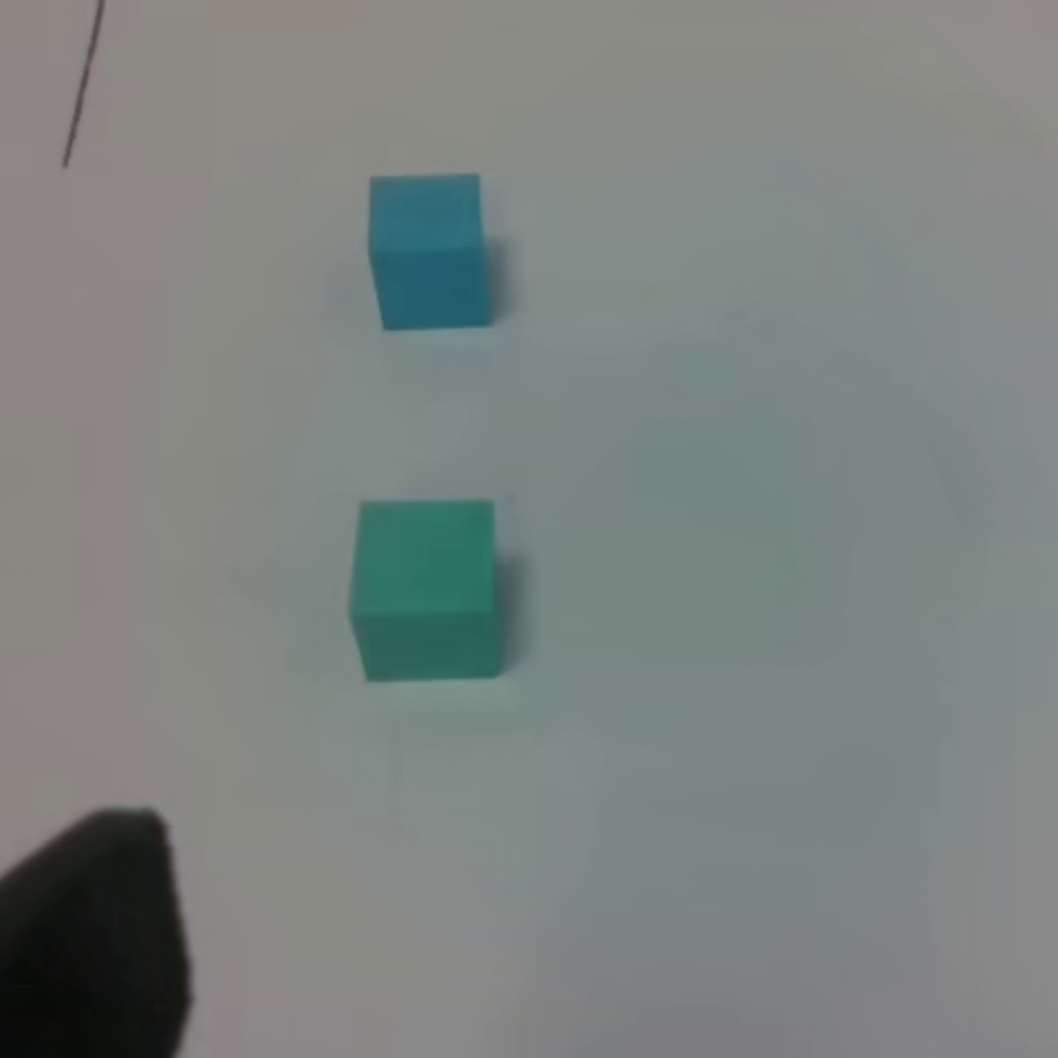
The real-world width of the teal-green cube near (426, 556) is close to 1.6in.
